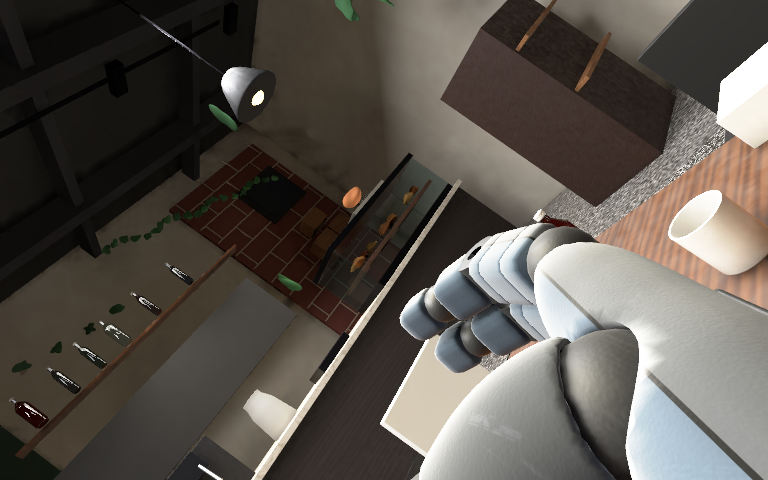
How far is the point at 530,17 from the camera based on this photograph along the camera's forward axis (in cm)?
368.6

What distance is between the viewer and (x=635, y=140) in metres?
3.327

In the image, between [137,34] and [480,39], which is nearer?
[480,39]

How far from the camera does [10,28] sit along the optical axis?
2922mm

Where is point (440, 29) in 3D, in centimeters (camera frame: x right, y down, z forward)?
(58.1, -216.4, 471.2)

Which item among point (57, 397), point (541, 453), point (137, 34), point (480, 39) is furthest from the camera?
point (57, 397)

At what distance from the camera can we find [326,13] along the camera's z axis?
5.252m

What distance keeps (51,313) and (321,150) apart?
12.814 ft

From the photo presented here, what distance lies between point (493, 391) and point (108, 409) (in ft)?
18.955

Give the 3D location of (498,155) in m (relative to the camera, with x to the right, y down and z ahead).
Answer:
(1.341, -0.989, 5.367)

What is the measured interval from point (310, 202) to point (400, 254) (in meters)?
2.782

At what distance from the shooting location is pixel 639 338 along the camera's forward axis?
65 mm

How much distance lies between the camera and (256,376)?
17.747ft

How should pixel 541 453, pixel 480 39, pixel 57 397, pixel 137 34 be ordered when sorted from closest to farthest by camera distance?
pixel 541 453, pixel 480 39, pixel 137 34, pixel 57 397

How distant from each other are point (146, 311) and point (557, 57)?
16.533 ft

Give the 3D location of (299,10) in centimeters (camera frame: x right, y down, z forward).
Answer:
(-99.7, -270.7, 540.6)

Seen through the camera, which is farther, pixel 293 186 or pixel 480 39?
pixel 293 186

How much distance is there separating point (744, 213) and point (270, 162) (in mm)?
6817

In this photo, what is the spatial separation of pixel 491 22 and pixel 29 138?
397.9cm

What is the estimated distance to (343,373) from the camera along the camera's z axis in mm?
3669

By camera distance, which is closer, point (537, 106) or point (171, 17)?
point (537, 106)

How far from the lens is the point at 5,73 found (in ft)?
10.188

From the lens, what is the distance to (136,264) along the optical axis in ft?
18.415
